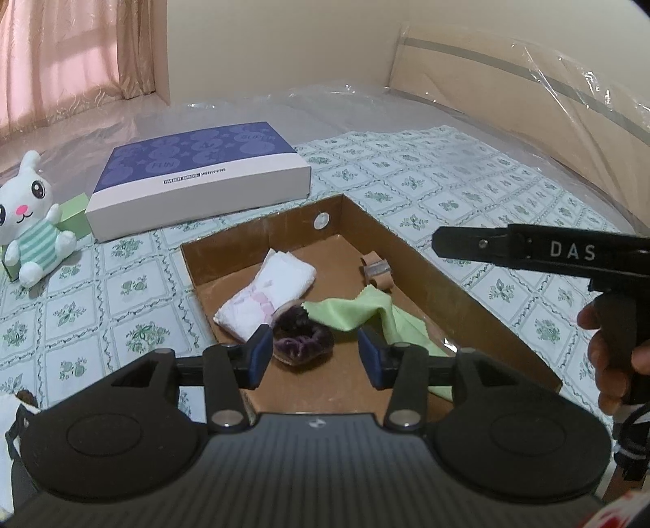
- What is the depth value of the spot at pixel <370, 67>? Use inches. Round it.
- 56 in
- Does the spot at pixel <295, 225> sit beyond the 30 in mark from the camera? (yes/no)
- No
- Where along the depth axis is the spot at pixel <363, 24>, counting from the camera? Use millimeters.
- 1222 mm
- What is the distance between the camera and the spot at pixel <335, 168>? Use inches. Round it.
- 23 in
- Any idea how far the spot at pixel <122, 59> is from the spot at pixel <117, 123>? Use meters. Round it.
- 0.84 m
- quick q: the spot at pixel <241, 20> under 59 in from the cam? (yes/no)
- Yes
